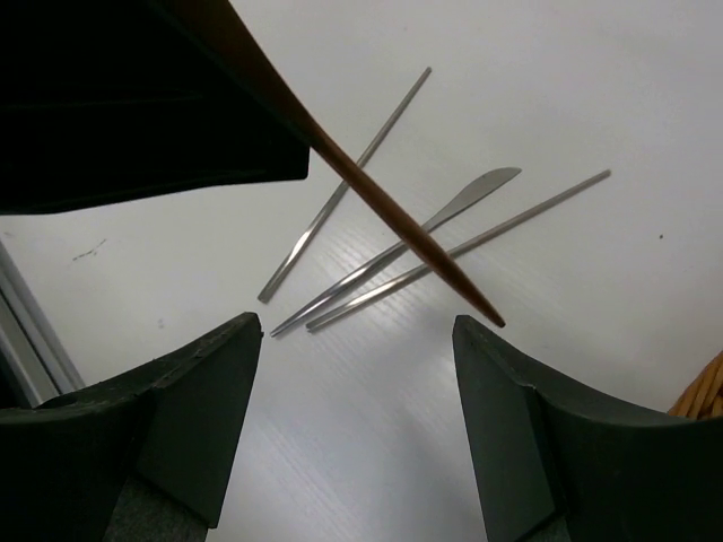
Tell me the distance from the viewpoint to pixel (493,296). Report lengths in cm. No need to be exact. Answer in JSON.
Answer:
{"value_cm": 29}
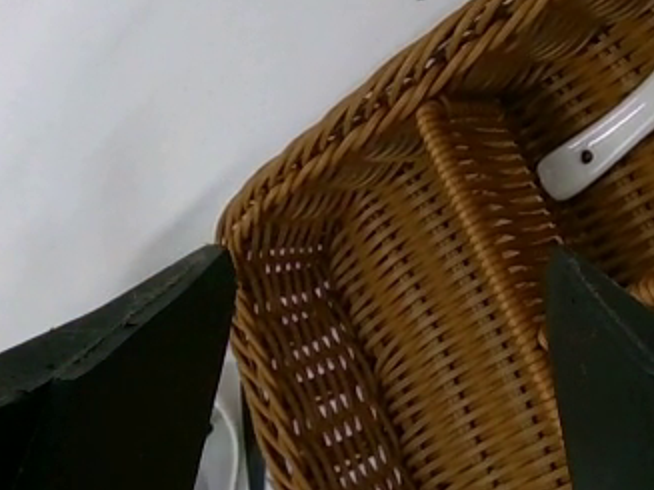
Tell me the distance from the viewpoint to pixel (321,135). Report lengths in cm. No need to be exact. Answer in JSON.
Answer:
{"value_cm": 29}
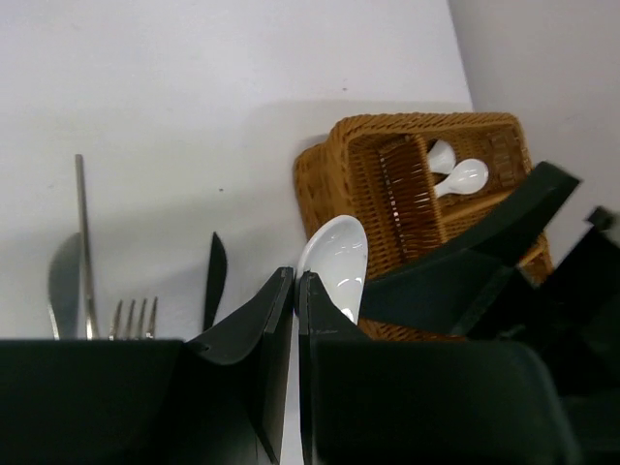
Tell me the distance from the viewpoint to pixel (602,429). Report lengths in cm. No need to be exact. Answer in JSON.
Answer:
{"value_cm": 11}
